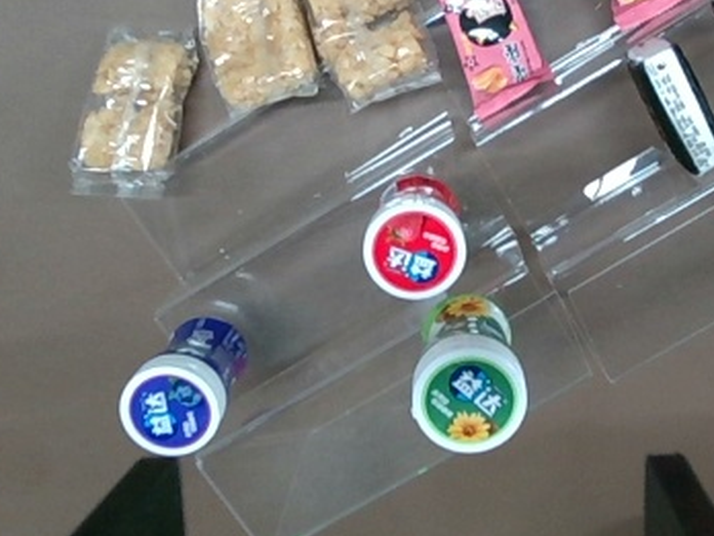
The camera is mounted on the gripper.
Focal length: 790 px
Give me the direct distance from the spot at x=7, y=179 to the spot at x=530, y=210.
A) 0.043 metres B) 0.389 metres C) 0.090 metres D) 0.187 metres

B

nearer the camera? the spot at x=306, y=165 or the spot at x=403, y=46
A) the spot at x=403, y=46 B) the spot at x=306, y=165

A

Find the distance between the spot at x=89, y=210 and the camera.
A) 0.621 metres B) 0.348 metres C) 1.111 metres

A

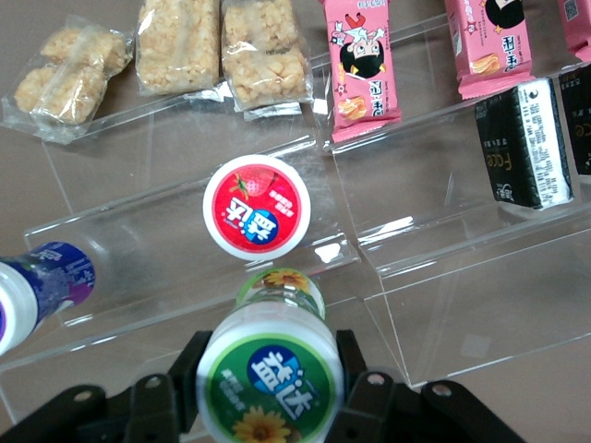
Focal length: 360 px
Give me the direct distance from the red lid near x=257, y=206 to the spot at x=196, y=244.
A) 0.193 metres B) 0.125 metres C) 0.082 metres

A

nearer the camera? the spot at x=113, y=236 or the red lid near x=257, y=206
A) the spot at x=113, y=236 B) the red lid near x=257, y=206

B

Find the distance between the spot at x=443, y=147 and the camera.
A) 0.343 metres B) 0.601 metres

A

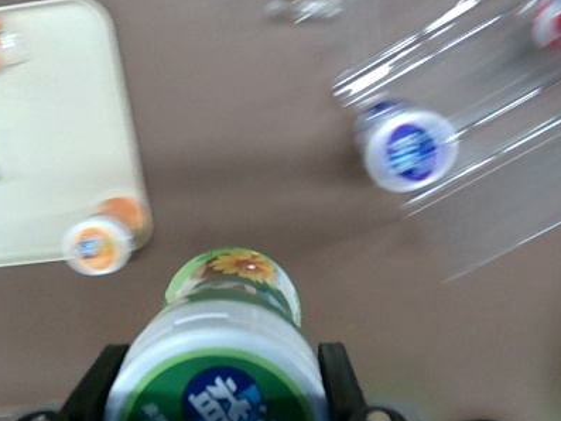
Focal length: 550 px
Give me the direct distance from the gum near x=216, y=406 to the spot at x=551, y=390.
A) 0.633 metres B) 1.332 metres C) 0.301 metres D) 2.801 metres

A

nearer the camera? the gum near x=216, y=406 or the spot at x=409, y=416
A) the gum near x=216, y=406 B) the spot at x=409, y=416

A

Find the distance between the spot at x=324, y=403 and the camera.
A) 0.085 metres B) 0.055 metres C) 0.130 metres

C

